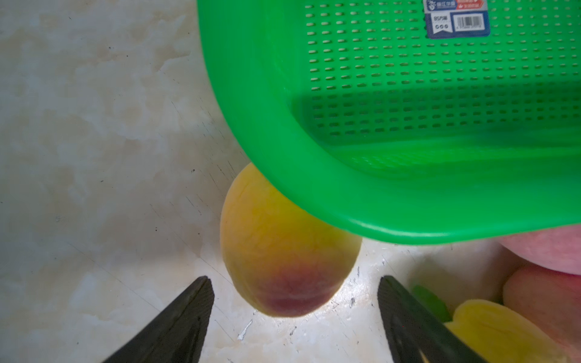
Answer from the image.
What vertical offset, in the gripper frame, lies between the yellow-orange peach at (283, 251) and the gripper's approach axis? [centimetres] Answer: up: 2.8 cm
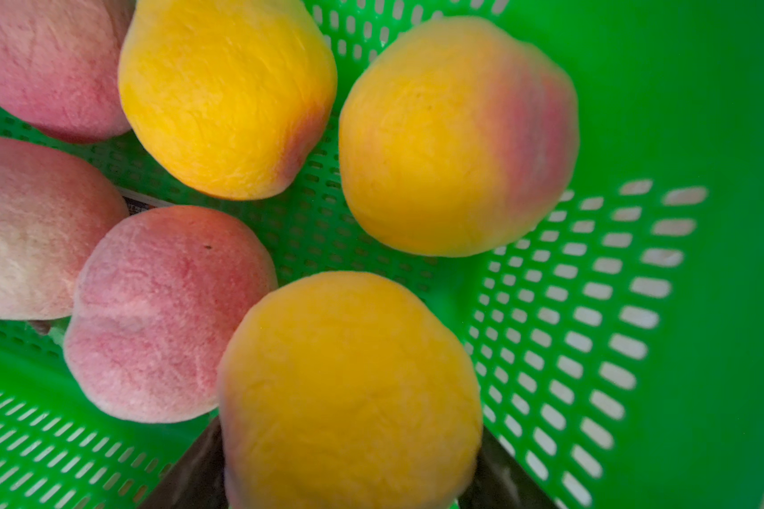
What vertical offset, in the gripper frame, lies between the yellow peach at (348, 393) and the gripper's approach axis? [centimetres] Answer: up: 3.2 cm
